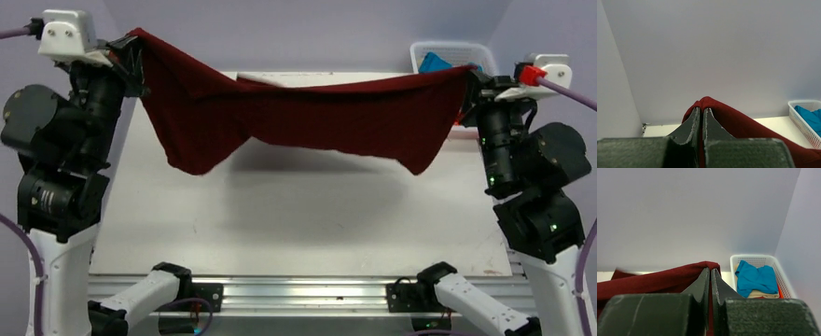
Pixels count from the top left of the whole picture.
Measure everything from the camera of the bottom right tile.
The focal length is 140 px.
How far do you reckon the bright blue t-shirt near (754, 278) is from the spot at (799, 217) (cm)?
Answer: 33.4 cm
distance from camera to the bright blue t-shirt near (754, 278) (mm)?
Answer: 690 mm
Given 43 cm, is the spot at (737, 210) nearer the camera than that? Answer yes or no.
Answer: no
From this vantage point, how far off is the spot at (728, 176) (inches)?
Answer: 21.9 in
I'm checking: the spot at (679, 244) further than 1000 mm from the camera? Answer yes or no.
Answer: no
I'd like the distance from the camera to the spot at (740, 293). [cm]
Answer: 63.1 cm
